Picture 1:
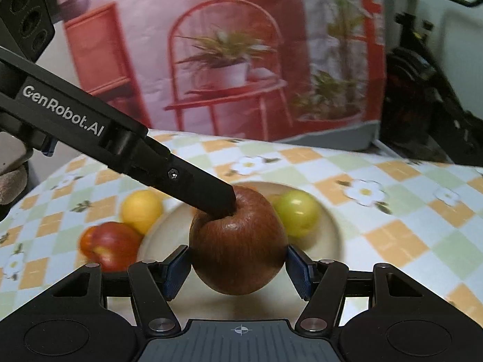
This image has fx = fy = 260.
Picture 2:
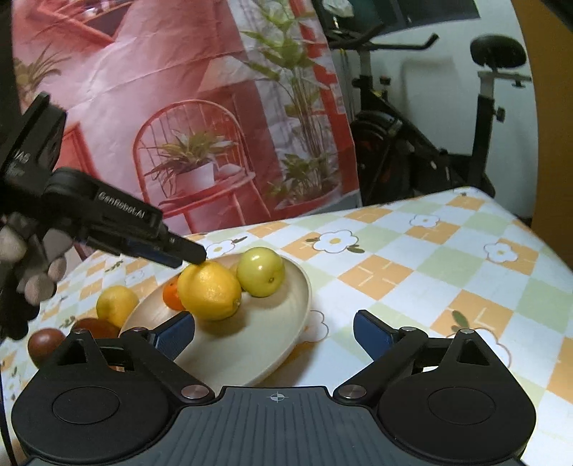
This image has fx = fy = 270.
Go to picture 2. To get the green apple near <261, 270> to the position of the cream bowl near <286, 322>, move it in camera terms 2.2 centimeters right, 4.2 centimeters down and 2.0 centimeters back.
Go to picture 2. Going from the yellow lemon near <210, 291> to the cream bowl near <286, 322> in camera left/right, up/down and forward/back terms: 6.5 centimeters right, 2.7 centimeters down and 0.1 centimeters back.
